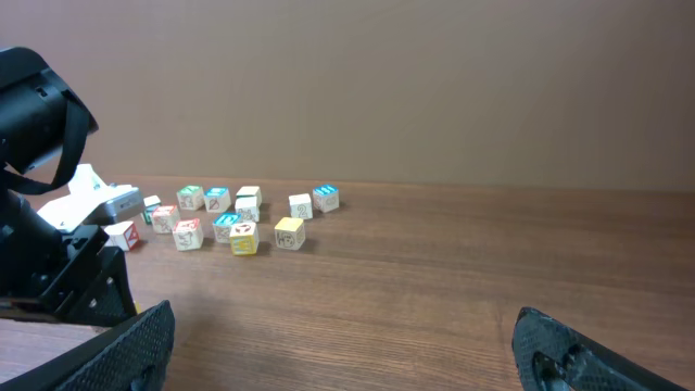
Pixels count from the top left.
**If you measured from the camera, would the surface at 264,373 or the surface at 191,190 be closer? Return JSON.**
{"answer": "surface at 264,373"}

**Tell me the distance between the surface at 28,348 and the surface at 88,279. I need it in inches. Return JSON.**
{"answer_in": 5.8}

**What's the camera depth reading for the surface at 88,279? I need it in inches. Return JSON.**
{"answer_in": 10.4}

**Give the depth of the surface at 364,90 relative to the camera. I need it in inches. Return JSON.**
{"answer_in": 22.7}

